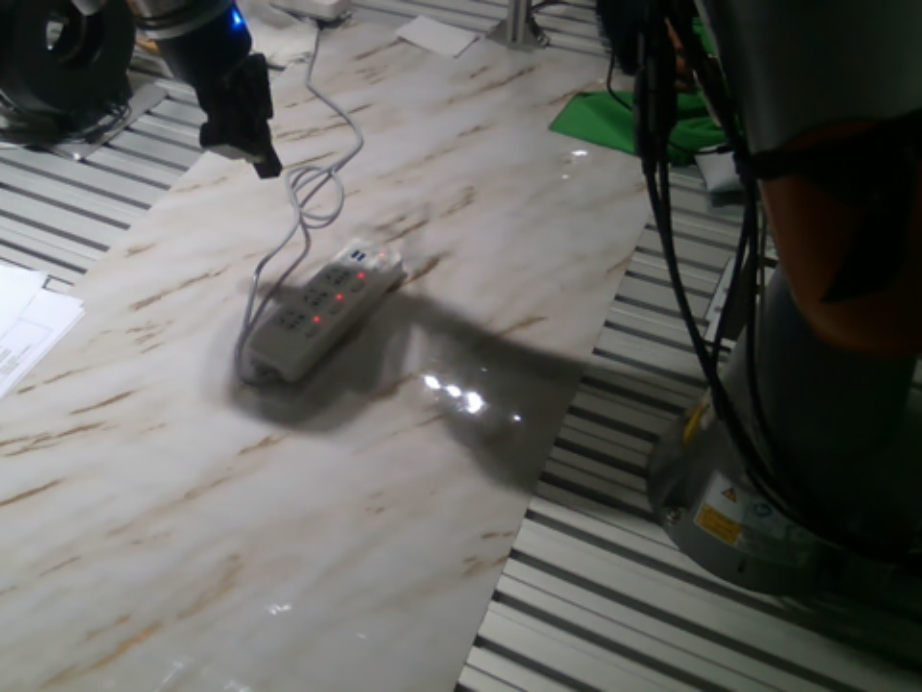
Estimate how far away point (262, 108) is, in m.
0.803
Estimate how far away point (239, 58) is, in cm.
73.6
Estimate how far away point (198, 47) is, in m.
0.714
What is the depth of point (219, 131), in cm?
74.6
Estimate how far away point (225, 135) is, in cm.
74.9
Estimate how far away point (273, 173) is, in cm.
84.0
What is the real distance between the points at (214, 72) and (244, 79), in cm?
5.4
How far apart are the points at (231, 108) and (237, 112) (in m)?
0.010
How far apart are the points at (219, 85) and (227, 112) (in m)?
0.024
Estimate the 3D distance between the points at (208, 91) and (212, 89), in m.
0.004
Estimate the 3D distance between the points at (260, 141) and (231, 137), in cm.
5.2
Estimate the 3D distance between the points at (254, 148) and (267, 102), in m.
0.059
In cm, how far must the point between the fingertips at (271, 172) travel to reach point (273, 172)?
1.5
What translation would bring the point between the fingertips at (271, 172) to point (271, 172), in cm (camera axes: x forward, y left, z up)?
-1.6, -0.2, -0.3
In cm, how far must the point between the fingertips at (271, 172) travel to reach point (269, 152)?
2.9
